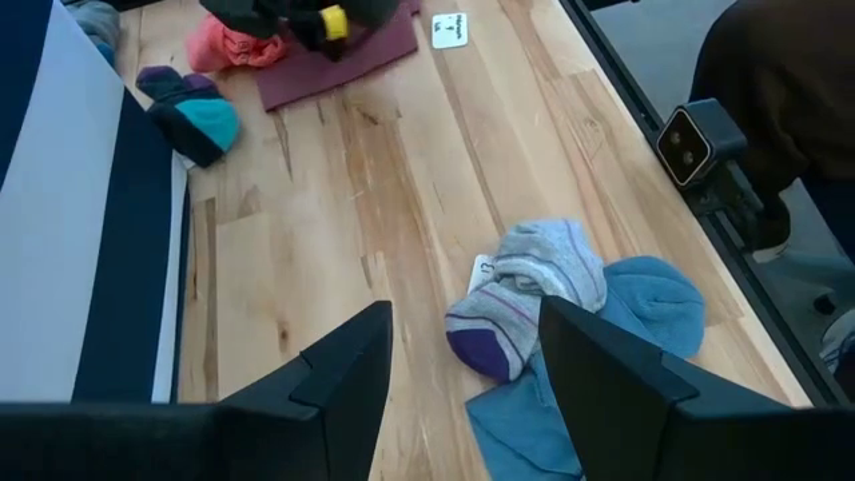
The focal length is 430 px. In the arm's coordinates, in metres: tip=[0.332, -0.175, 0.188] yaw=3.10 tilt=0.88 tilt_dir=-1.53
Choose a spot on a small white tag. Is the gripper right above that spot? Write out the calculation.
Small white tag: at (449, 24)
Going straight down, the gripper lands at: (478, 425)
Offset right in the picture ≈ -0.008 m
Offset up in the picture ≈ 0.380 m
Picture right, in the arm's axes = (cos(yaw), sin(yaw)) = (cos(3.10), sin(3.10)) = (-0.999, 0.042)
Picture up, in the arm's axes = (-sin(yaw), cos(yaw)) = (-0.042, -0.999)
Move = offset right * picture right + offset up * picture up = -0.008 * (-0.999, 0.042) + 0.380 * (-0.042, -0.999) = (-0.008, -0.380) m
Goal = tip + move = (0.332, -0.175) + (-0.008, -0.380) = (0.324, -0.555) m
Length of the move = sqrt((-0.008)^2 + (-0.380)^2) = 0.380 m
Lined up (within 0.02 m)? 0.380 >= 0.02, so no
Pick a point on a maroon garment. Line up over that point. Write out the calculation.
Maroon garment: at (303, 74)
Going straight down, the gripper lands at: (478, 425)
Offset right in the picture ≈ -0.155 m
Offset up in the picture ≈ 0.328 m
Picture right, in the arm's axes = (cos(yaw), sin(yaw)) = (cos(3.10), sin(3.10)) = (-0.999, 0.042)
Picture up, in the arm's axes = (-sin(yaw), cos(yaw)) = (-0.042, -0.999)
Move = offset right * picture right + offset up * picture up = -0.155 * (-0.999, 0.042) + 0.328 * (-0.042, -0.999) = (0.141, -0.334) m
Goal = tip + move = (0.332, -0.175) + (0.141, -0.334) = (0.473, -0.509) m
Length of the move = sqrt(0.141^2 + (-0.334)^2) = 0.363 m
Lined up before the move (within 0.02 m)? 0.363 >= 0.02, so no
